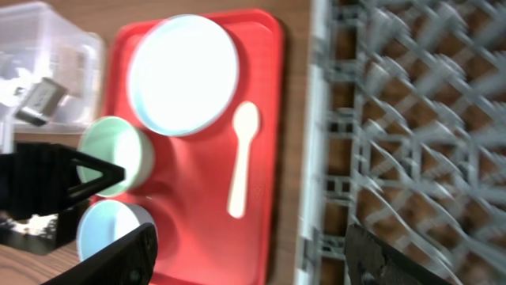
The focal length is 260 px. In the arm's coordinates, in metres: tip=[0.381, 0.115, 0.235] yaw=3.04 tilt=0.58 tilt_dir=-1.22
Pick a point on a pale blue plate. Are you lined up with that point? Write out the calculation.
Pale blue plate: pixel (183, 75)
Spot straight below the gripper: (303, 186)
Offset right in the picture ≈ -0.181 m
Offset up in the picture ≈ 0.164 m
Picture right, in the arm's axes = (cos(yaw), sin(yaw)) = (cos(3.04), sin(3.04)) = (-0.995, 0.101)
Picture up, in the arm's axes = (-sin(yaw), cos(yaw)) = (-0.101, -0.995)
Move = offset right · picture right + offset up · picture up = -0.181 · (-0.995, 0.101) + 0.164 · (-0.101, -0.995) = (0.164, -0.181) m
Goal = tip + move = (0.381, 0.115) + (0.164, -0.181) = (0.545, -0.066) m
Length of the move = √(0.164² + (-0.181)²) = 0.244 m
Lined up (within 0.02 m)? 0.244 ≥ 0.02, so no
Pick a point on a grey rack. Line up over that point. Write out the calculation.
Grey rack: pixel (411, 119)
Spot straight below the gripper: (303, 186)
Offset right in the picture ≈ 0.124 m
Offset up in the picture ≈ 0.080 m
Picture right, in the arm's axes = (cos(yaw), sin(yaw)) = (cos(3.04), sin(3.04)) = (-0.995, 0.101)
Picture up, in the arm's axes = (-sin(yaw), cos(yaw)) = (-0.101, -0.995)
Move = offset right · picture right + offset up · picture up = 0.124 · (-0.995, 0.101) + 0.080 · (-0.101, -0.995) = (-0.131, -0.067) m
Goal = tip + move = (0.381, 0.115) + (-0.131, -0.067) = (0.250, 0.048) m
Length of the move = √((-0.131)² + (-0.067)²) = 0.147 m
Lined up to begin with (within 0.02 m)? 0.147 ≥ 0.02, so no
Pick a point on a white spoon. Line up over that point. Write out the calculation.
White spoon: pixel (241, 158)
Spot straight below the gripper: (303, 186)
Offset right in the picture ≈ -0.083 m
Offset up in the picture ≈ 0.035 m
Picture right, in the arm's axes = (cos(yaw), sin(yaw)) = (cos(3.04), sin(3.04)) = (-0.995, 0.101)
Picture up, in the arm's axes = (-sin(yaw), cos(yaw)) = (-0.101, -0.995)
Move = offset right · picture right + offset up · picture up = -0.083 · (-0.995, 0.101) + 0.035 · (-0.101, -0.995) = (0.079, -0.043) m
Goal = tip + move = (0.381, 0.115) + (0.079, -0.043) = (0.460, 0.072) m
Length of the move = √(0.079² + (-0.043)²) = 0.090 m
Lined up to begin with (within 0.02 m)? 0.090 ≥ 0.02, so no
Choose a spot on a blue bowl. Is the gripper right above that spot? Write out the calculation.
Blue bowl: pixel (111, 229)
Spot straight below the gripper: (303, 186)
Offset right in the picture ≈ -0.306 m
Offset up in the picture ≈ -0.079 m
Picture right, in the arm's axes = (cos(yaw), sin(yaw)) = (cos(3.04), sin(3.04)) = (-0.995, 0.101)
Picture up, in the arm's axes = (-sin(yaw), cos(yaw)) = (-0.101, -0.995)
Move = offset right · picture right + offset up · picture up = -0.306 · (-0.995, 0.101) + (-0.079) · (-0.101, -0.995) = (0.312, 0.048) m
Goal = tip + move = (0.381, 0.115) + (0.312, 0.048) = (0.693, 0.163) m
Length of the move = √(0.312² + 0.048²) = 0.316 m
Lined up (within 0.02 m)? 0.316 ≥ 0.02, so no
